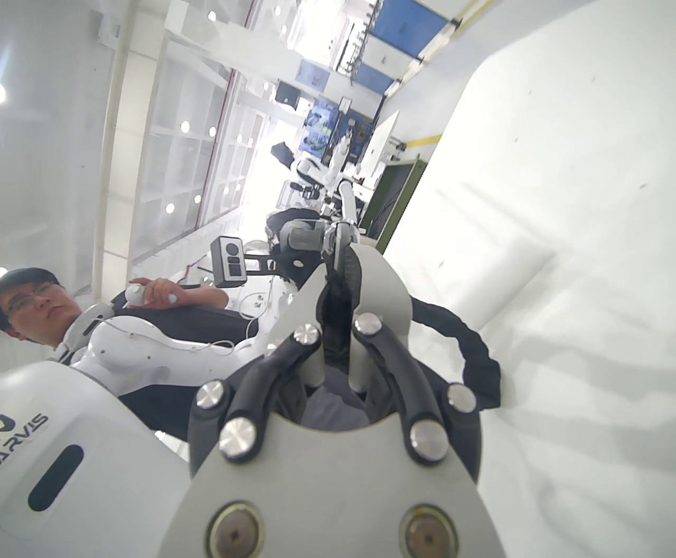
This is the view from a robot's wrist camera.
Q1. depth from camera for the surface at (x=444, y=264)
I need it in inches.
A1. 15.0

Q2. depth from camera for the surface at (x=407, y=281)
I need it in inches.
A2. 17.9

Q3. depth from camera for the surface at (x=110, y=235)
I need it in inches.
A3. 173.5

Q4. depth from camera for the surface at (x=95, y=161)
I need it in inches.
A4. 156.4

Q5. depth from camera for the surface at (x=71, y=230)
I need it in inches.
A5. 154.3

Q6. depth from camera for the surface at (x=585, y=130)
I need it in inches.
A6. 9.7

